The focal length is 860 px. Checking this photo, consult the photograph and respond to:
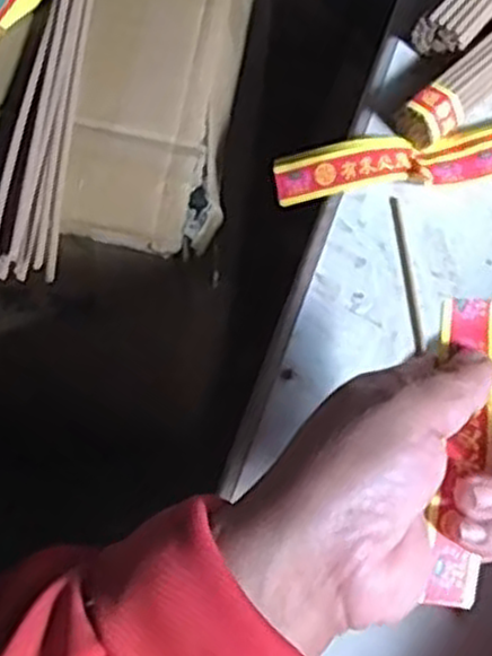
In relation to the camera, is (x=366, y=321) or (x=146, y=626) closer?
(x=146, y=626)

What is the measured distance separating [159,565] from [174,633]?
0.021 meters

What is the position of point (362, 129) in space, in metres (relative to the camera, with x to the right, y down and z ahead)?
(0.060, -0.102, 0.447)

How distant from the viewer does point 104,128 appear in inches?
18.58

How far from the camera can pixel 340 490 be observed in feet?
0.861

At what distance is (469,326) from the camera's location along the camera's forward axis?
1.059 feet

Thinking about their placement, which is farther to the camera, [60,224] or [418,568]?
[60,224]

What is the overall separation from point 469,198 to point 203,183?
142 millimetres

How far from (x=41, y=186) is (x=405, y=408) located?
0.250 metres

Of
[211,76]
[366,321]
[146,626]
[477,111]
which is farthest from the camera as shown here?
[211,76]

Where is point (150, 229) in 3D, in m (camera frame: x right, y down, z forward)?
(-0.052, -0.053, 0.463)

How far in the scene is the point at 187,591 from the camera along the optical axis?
25.5 cm

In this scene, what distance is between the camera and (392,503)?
266 millimetres

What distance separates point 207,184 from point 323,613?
0.273 meters

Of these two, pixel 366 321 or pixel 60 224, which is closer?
pixel 366 321

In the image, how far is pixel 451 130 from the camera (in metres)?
0.437

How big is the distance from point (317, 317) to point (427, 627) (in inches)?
5.67

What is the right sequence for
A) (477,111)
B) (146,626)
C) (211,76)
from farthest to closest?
(211,76)
(477,111)
(146,626)

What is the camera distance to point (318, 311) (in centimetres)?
40.7

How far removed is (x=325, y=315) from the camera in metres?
0.407

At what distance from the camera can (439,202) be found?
0.430 metres

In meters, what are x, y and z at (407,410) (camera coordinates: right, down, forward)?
(0.051, 0.026, 0.275)

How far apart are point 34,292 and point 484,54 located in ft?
1.000
